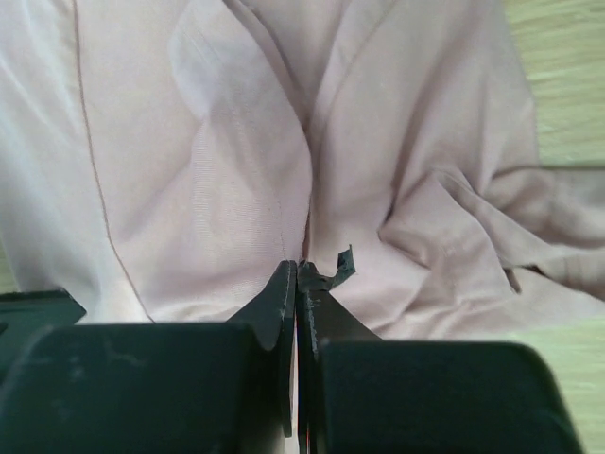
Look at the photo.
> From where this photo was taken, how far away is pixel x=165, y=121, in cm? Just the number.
20.2
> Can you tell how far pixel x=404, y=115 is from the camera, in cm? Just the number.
16.8
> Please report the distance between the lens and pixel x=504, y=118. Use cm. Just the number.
15.8
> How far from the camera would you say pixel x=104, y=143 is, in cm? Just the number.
21.2
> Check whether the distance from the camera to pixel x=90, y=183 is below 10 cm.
No.
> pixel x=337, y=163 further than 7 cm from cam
Yes.
